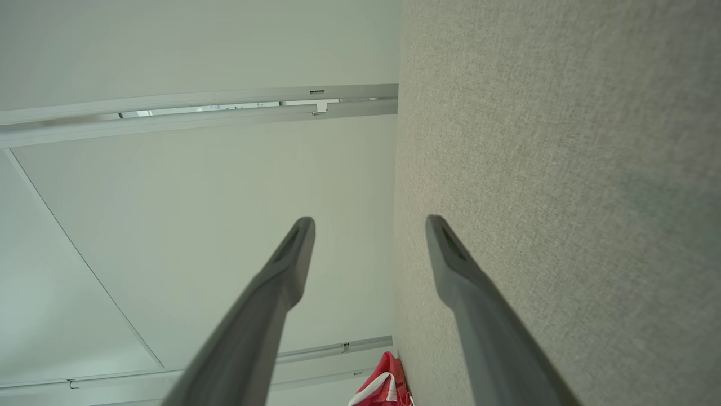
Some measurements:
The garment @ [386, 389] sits 20.0 inches from the camera.
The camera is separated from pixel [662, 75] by 3.5 inches.
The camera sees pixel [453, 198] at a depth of 9.2 inches.
